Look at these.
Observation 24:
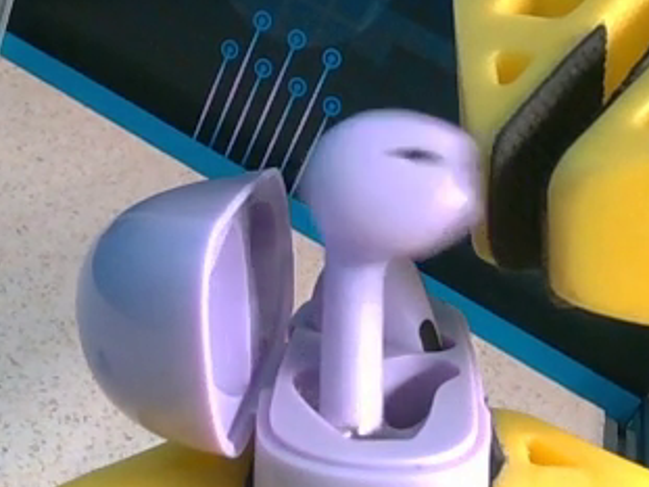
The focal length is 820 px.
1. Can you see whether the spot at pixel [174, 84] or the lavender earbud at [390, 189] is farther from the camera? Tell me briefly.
The spot at pixel [174, 84] is farther.
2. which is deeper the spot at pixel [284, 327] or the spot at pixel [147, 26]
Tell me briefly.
The spot at pixel [147, 26] is the more distant one.
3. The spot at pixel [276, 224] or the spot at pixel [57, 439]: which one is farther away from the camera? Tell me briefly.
The spot at pixel [57, 439] is the farther one.
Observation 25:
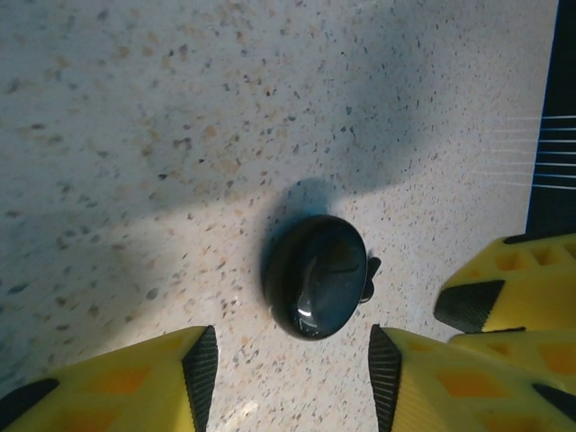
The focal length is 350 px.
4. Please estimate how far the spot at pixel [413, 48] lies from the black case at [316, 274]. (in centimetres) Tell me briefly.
14.4 centimeters or so.
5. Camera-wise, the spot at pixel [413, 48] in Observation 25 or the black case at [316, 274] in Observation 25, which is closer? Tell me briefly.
Should be the black case at [316, 274] in Observation 25.
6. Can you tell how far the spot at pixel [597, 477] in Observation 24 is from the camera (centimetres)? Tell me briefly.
It's roughly 7.4 centimeters from the lens.
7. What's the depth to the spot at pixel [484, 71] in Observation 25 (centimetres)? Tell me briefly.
Roughly 28.8 centimeters from the viewpoint.
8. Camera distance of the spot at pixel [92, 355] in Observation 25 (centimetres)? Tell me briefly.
The camera is 9.0 centimeters from the spot at pixel [92, 355] in Observation 25.
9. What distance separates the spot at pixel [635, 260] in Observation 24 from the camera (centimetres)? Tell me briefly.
Its depth is about 7.4 centimeters.
